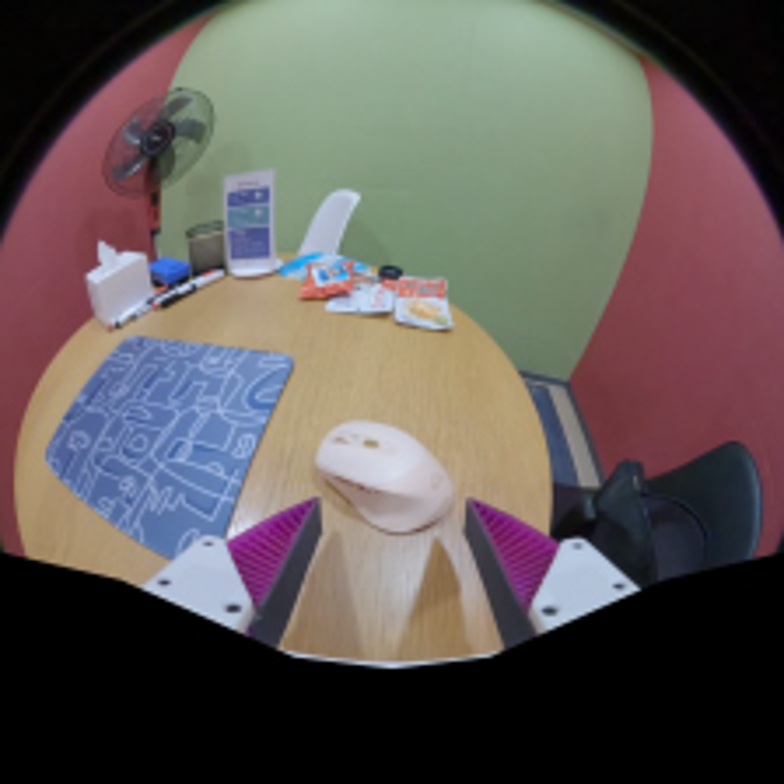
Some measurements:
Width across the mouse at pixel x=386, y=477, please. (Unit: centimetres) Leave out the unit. 6.5
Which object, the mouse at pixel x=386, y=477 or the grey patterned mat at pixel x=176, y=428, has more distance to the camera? grey patterned mat
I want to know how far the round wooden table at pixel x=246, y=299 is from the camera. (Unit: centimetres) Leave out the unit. 43.4
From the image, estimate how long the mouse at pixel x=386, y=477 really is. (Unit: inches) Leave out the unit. 4.0
